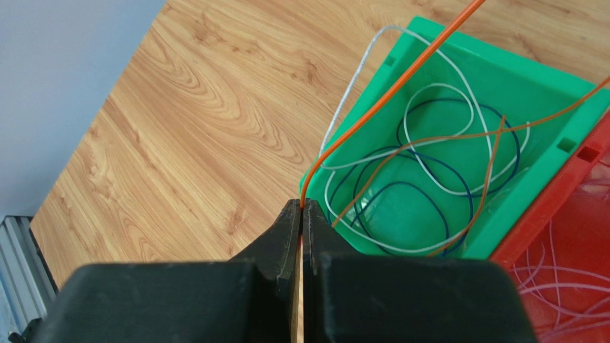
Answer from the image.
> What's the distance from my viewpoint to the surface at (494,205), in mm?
193 mm
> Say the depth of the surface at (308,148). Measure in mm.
315 mm
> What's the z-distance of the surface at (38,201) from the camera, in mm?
546 mm
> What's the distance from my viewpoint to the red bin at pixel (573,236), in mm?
212 mm
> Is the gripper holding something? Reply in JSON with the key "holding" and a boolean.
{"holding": true}
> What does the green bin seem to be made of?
Plastic
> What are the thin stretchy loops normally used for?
Holding things together
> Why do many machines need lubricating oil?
Oil reduces friction between moving parts, so they wear less and run cooler.
